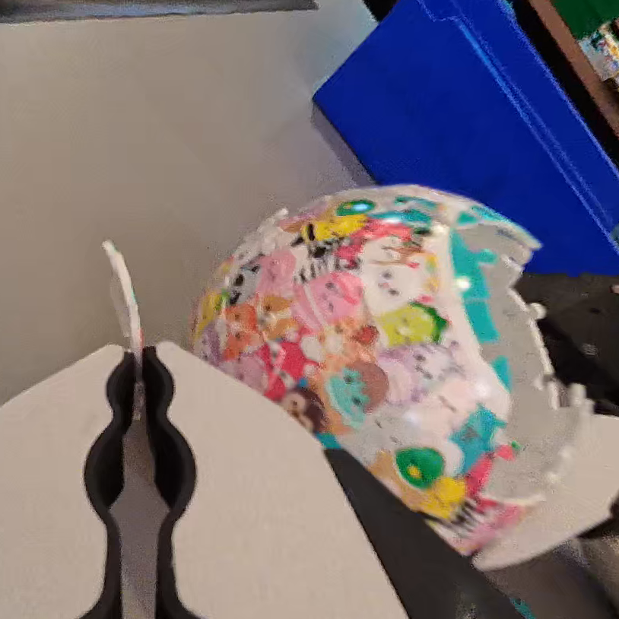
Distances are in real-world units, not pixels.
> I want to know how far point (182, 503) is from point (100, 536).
1.4 cm or so.
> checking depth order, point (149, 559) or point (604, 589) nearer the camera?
The closer one is point (149, 559).
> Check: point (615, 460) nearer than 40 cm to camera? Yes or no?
Yes
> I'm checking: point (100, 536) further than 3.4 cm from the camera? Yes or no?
Yes
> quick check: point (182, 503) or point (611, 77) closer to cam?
Point (182, 503) is nearer the lens.
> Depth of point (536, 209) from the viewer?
About 49.7 cm from the camera.
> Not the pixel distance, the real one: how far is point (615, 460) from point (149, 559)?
18.4 cm
